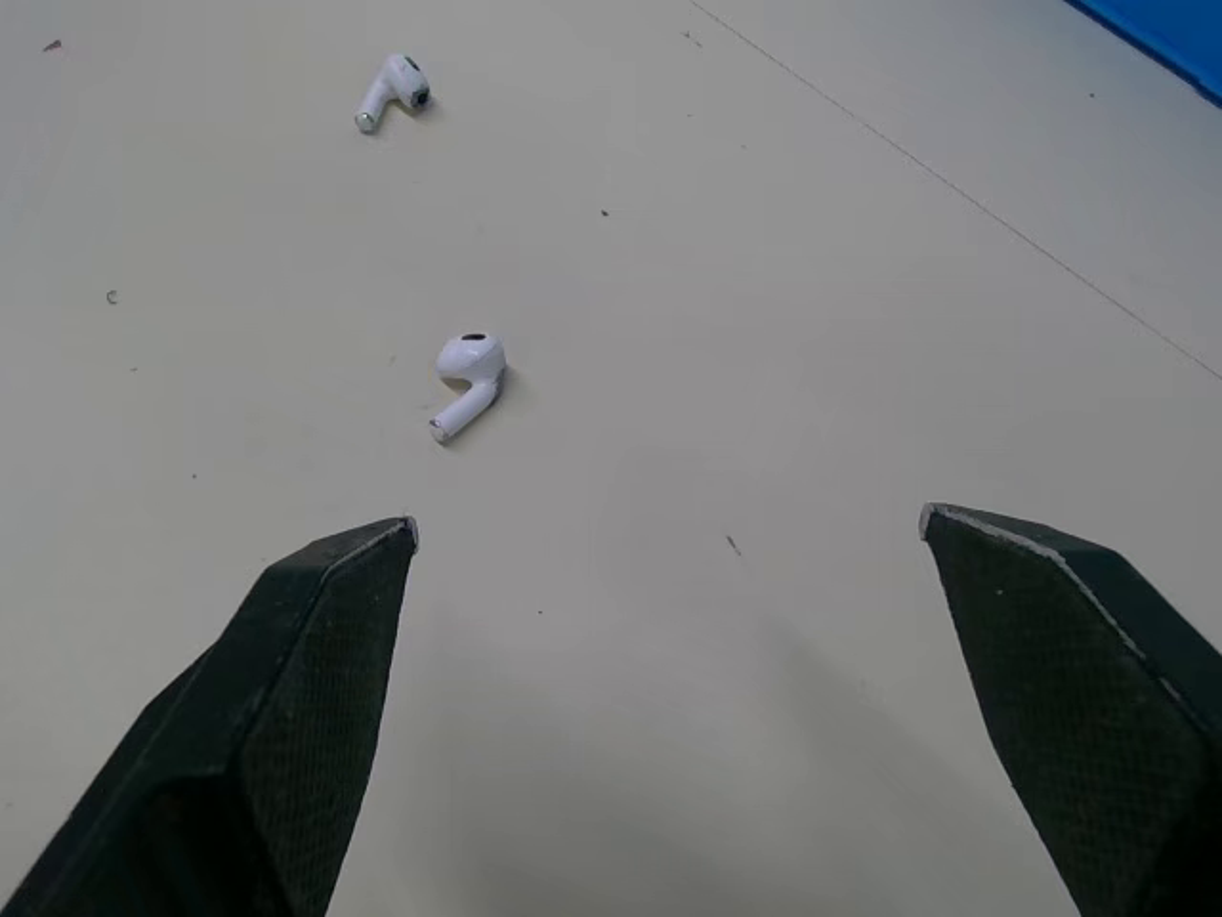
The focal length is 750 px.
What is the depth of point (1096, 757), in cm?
6.7
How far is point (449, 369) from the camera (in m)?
0.186
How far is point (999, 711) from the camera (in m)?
0.084
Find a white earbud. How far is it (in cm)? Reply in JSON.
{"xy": [401, 81], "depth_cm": 23.6}
